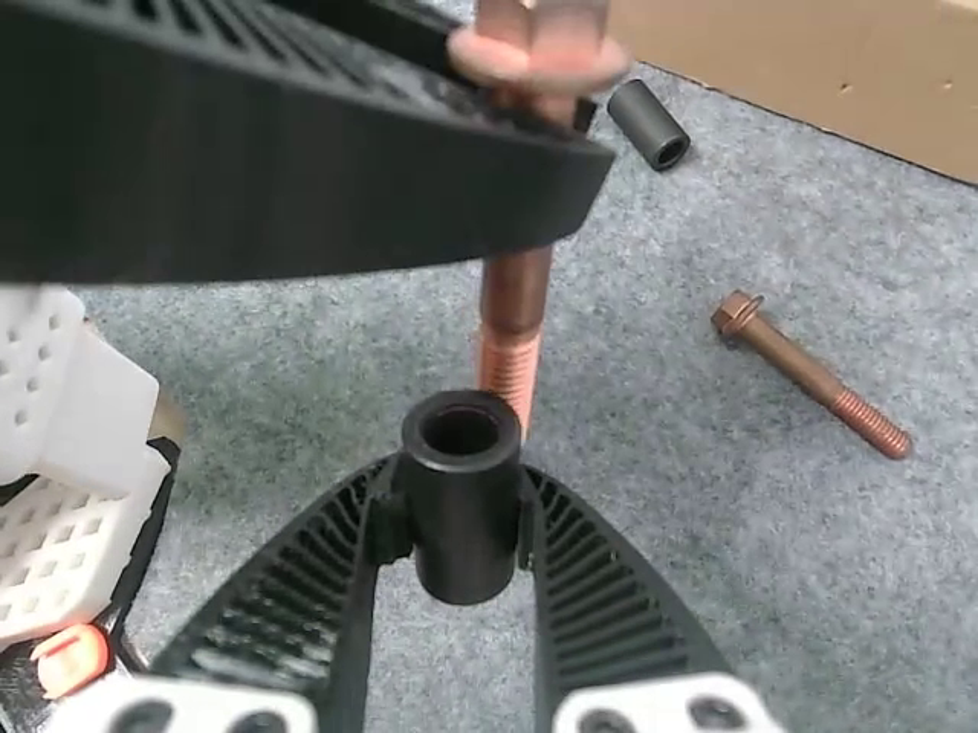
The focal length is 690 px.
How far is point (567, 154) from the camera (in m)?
0.071
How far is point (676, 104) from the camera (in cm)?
29.1
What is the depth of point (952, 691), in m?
0.201
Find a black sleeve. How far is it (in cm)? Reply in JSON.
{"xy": [462, 495], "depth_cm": 10.6}
